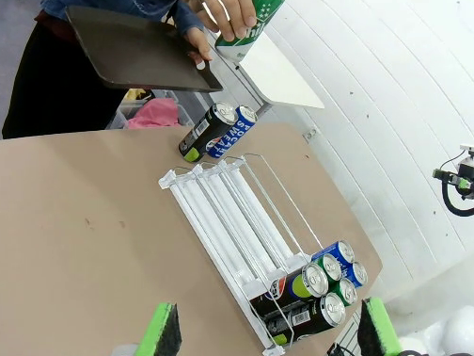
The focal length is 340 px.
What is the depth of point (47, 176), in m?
0.48
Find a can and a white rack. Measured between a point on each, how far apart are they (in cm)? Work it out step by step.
Can: pixel (247, 116), depth ≈ 69.3 cm
White rack: pixel (253, 254), depth ≈ 66.1 cm
Difference in the image plane ≈ 28.1 cm
Depth difference = 69.3 - 66.1 = 3.2 cm
Total distance = √(difference in the image plane² + depth difference²) = √(28.1² + 3.2²) = 28.3 cm
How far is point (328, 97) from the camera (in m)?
2.00
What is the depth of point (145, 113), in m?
1.83
